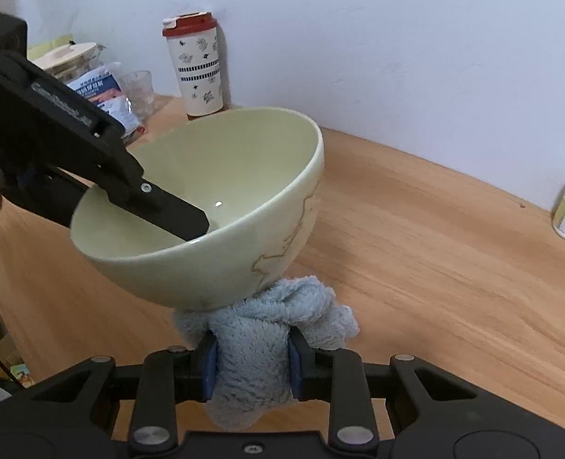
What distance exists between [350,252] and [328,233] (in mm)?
35

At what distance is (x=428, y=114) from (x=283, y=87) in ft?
0.709

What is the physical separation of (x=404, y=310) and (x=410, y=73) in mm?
276

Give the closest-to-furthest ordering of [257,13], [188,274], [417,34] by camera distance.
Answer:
[188,274]
[417,34]
[257,13]

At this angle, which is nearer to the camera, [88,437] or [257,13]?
[88,437]

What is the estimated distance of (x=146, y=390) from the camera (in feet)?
0.222

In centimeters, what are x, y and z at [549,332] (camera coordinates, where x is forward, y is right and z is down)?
(26.2, 27.4, 9.8)

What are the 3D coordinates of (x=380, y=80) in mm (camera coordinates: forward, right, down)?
(400, 127, -190)

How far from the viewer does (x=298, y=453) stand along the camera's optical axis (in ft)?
0.167

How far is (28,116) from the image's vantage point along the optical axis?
4.46 inches

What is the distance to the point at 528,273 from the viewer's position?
317 millimetres

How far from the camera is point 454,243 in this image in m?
0.357

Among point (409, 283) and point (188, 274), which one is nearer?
point (188, 274)

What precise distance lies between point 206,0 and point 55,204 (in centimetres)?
44.2

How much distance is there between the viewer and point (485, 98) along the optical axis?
33.1 centimetres

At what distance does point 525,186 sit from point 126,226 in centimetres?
44.6

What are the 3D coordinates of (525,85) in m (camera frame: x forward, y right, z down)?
(0.288, 0.270, -0.162)

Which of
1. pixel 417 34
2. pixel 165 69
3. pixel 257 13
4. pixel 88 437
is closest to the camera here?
pixel 88 437

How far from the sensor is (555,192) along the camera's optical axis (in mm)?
338

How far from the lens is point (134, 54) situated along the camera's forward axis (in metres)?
0.604

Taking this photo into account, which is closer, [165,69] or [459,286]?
[459,286]

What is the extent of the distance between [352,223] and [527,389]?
0.841ft

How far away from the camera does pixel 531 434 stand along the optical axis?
4.6cm
